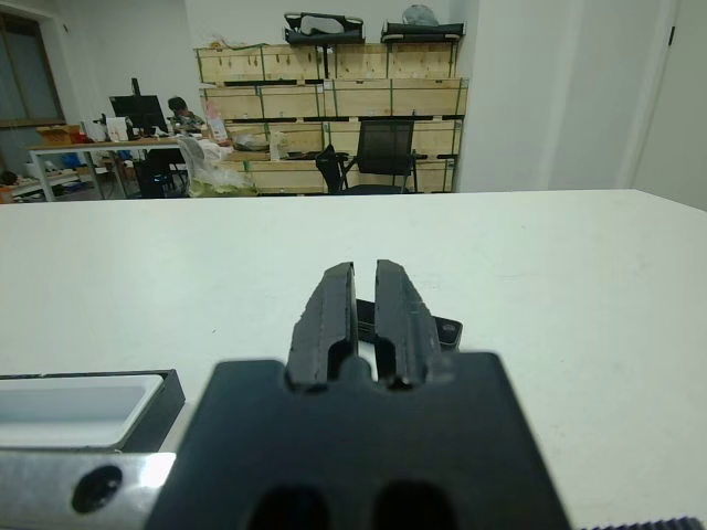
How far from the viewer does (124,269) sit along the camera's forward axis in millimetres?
340

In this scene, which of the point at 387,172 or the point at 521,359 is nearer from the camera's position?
the point at 521,359

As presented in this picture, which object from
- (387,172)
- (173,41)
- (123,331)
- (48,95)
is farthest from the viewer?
(48,95)

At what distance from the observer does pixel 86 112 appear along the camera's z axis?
3556 mm

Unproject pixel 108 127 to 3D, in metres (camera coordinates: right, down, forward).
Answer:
(-2.419, -1.476, 3.052)

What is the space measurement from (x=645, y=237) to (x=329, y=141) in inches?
103.55

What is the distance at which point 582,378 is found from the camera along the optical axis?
185 mm

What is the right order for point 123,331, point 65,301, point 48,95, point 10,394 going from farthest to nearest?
point 48,95 > point 65,301 > point 123,331 > point 10,394

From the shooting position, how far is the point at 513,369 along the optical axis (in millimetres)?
193

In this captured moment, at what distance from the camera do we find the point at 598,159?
2358mm

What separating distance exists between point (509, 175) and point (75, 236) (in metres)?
2.65

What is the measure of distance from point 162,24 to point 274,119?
5.832 feet

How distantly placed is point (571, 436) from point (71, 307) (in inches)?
14.45

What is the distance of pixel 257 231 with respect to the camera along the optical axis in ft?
1.47

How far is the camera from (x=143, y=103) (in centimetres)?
325.4

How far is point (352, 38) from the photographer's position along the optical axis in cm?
237.0

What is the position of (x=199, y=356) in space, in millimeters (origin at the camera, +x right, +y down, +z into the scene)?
(-107, 47, 211)

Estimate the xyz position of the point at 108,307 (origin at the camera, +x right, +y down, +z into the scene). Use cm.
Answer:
(-21.3, 2.0, 27.0)

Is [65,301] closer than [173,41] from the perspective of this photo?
Yes

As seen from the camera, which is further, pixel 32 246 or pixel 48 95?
pixel 48 95

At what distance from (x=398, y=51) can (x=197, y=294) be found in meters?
2.78

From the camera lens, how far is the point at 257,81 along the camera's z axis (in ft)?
8.53

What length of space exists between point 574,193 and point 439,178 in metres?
2.21
